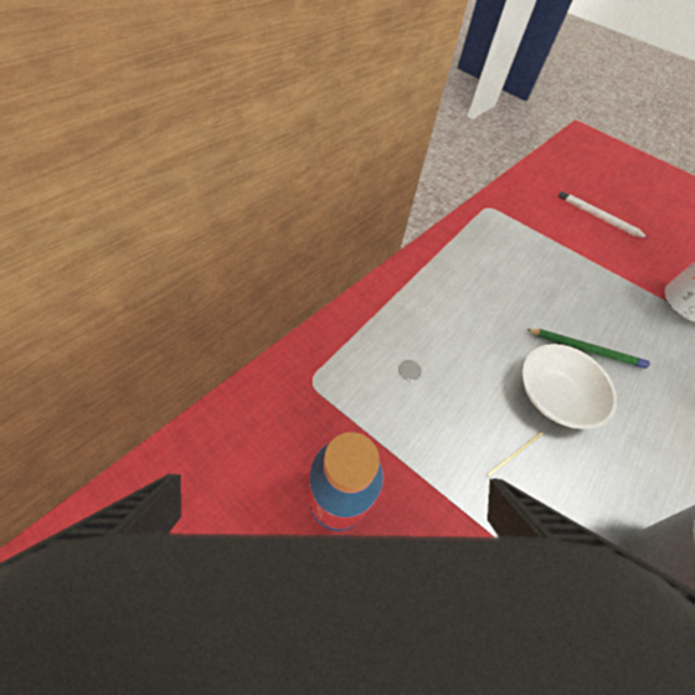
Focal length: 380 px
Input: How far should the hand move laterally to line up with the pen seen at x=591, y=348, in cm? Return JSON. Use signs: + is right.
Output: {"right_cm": 26.2}
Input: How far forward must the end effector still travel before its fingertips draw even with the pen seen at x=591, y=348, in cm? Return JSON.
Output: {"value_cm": 27.9}
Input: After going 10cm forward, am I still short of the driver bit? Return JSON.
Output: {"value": true}
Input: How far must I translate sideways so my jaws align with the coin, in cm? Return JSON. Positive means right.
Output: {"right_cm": 6.9}
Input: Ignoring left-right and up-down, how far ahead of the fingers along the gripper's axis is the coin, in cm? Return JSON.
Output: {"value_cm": 25.4}
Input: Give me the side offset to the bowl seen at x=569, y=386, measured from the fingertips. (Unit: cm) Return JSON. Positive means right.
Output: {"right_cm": 22.5}
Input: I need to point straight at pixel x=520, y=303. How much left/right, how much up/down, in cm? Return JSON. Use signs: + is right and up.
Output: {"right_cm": 20.6, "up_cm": 6.0}
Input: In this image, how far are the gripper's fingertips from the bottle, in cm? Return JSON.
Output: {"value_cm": 9.1}
